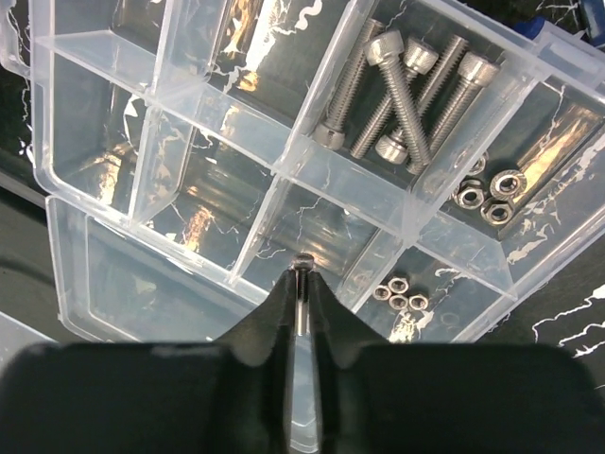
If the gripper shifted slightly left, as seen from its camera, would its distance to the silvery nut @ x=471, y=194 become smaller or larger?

larger

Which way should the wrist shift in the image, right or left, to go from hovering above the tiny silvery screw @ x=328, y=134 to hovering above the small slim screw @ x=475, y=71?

right

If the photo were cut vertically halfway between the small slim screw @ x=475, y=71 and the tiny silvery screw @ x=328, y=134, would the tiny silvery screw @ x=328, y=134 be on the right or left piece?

left

